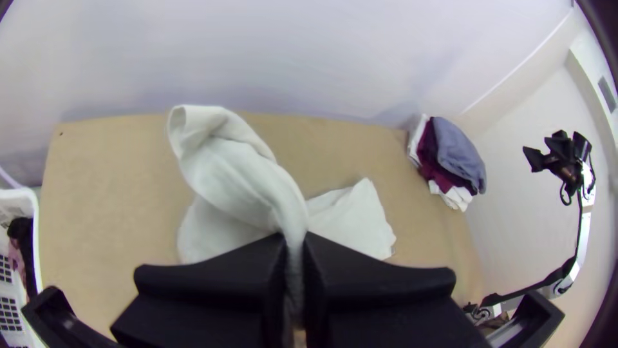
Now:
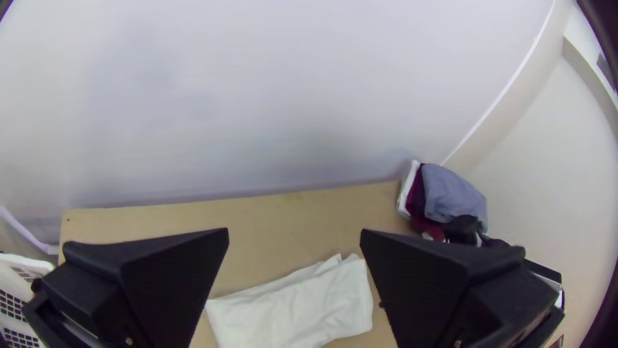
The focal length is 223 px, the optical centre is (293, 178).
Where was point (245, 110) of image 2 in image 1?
[298, 20]
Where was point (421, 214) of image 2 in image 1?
[433, 159]
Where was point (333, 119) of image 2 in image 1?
[369, 52]
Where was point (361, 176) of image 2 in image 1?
[372, 121]
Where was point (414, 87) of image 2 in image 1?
[438, 44]
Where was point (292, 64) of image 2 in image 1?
out of view
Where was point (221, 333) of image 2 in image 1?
hidden
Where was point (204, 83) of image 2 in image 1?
out of view
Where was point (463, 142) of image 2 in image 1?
[462, 113]
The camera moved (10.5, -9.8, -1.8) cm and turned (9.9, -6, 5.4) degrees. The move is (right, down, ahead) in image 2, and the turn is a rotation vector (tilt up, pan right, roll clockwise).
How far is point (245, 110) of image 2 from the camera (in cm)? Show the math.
Same point in image 1: (298, 20)
Lens distortion: too large to triangulate
Depth by eye ~ 37.6 cm
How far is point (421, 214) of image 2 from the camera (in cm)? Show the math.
Same point in image 1: (433, 159)
Lens distortion: too large to triangulate
Depth by eye ~ 52.3 cm
